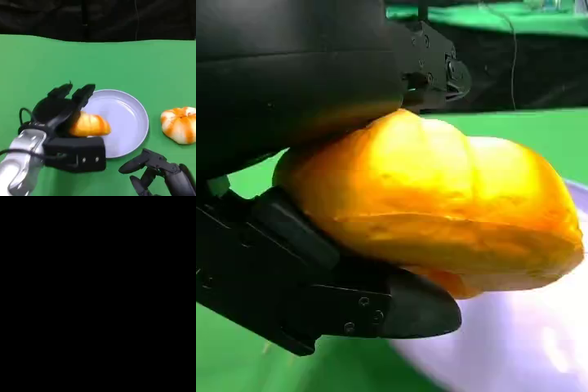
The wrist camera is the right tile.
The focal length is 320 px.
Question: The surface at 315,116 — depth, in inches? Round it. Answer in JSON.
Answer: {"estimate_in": 3}

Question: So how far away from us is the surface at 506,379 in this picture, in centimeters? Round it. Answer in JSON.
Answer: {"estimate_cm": 15}

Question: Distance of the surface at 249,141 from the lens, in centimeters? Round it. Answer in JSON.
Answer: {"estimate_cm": 6}

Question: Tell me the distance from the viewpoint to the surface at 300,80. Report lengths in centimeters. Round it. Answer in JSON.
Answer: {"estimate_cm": 6}

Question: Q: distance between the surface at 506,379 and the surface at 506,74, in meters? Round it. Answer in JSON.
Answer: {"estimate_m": 0.83}

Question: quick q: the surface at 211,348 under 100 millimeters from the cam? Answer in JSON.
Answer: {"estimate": false}

